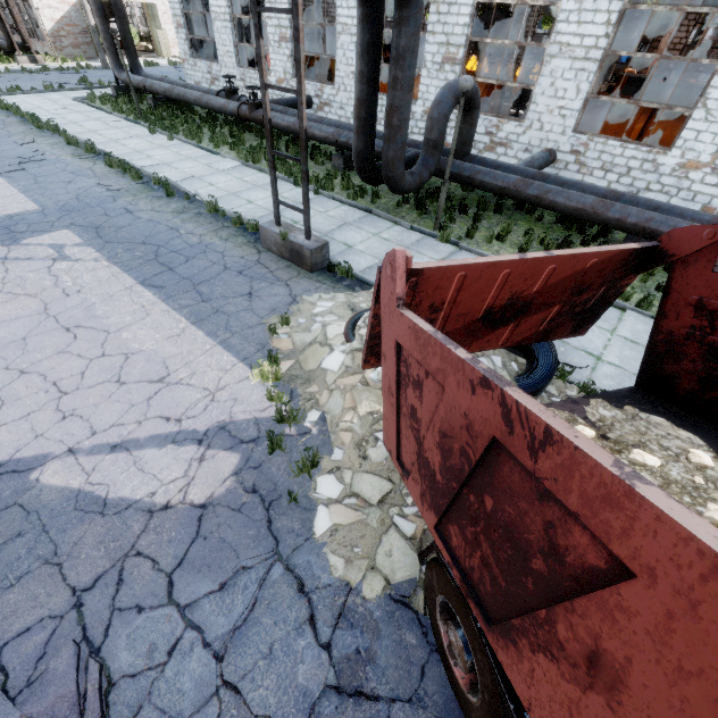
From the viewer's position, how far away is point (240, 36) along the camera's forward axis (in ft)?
65.3

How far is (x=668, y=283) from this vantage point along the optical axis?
3.66 m

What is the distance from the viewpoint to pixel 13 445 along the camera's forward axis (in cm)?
478

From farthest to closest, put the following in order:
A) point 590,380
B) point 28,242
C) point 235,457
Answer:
point 28,242
point 590,380
point 235,457

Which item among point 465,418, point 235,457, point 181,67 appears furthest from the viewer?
point 181,67

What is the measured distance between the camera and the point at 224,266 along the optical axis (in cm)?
828

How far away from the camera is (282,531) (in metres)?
4.18

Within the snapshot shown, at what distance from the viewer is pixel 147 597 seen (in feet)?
12.0

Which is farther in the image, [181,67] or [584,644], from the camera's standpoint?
[181,67]

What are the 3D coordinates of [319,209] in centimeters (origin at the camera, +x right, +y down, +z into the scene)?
(-117, -449, 1089)

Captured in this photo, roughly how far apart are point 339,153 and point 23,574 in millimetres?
14025

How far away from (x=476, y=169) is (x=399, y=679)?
11384 mm

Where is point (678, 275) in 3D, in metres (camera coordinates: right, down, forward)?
(3.12, -0.82, 3.56)

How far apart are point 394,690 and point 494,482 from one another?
2.80 metres

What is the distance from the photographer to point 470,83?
7.87 meters

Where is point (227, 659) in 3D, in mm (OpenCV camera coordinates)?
(-1204, 2757, 3344)

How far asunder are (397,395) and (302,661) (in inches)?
103

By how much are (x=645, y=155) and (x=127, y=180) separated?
16386 mm

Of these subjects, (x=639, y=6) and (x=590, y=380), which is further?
(x=639, y=6)

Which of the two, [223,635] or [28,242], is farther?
[28,242]

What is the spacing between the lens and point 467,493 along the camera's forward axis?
2034mm

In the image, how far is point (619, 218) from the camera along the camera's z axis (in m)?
8.78

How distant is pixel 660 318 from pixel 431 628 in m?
3.92
